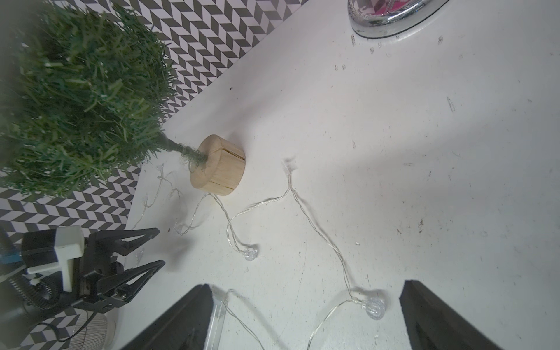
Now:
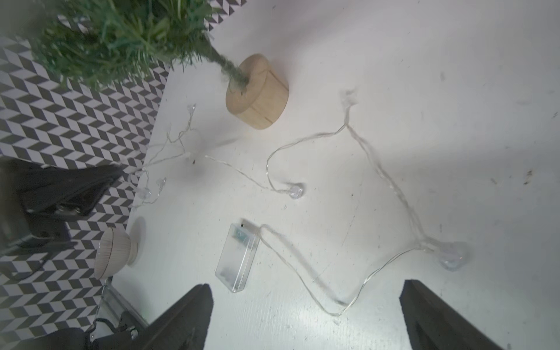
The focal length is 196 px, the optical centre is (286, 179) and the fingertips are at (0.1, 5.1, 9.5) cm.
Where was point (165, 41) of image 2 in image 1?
[116, 159]
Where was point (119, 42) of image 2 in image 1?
[73, 170]
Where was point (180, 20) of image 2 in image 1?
[127, 142]
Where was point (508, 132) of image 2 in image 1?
[403, 189]
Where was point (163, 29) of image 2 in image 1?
[112, 154]
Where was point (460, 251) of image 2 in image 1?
[382, 300]
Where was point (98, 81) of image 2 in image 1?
[65, 190]
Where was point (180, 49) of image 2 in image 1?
[135, 155]
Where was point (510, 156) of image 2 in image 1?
[406, 209]
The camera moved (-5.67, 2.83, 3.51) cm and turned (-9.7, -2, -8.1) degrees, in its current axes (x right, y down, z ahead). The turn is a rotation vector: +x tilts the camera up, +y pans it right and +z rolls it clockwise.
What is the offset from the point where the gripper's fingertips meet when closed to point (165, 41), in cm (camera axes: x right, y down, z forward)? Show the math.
Same point in image 1: (116, 159)
Lens distortion: small, but non-square pixels can throw off triangulation
Depth ≈ 16.6 cm
Right of the camera ≈ -10.3 cm
Down from the camera ≈ -10.9 cm
From the fingertips = (right, down, depth) - fingertips = (-10.3, -10.9, 16.6) - (0.1, 5.1, 9.5) = (-10.4, -16.0, 7.1) cm
If I closed now, would that point be between the fingertips? no
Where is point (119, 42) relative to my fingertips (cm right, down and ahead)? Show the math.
Same point in image 1: (73, 170)
Lens distortion: small, but non-square pixels can throw off triangulation
Depth ≈ 16.4 cm
Right of the camera ≈ -14.0 cm
Down from the camera ≈ -10.7 cm
From the fingertips = (right, down, depth) - fingertips = (-14.0, -10.7, 16.4) - (0.1, 5.1, 9.5) = (-14.1, -15.8, 6.9) cm
If I closed now, would that point be between the fingertips? no
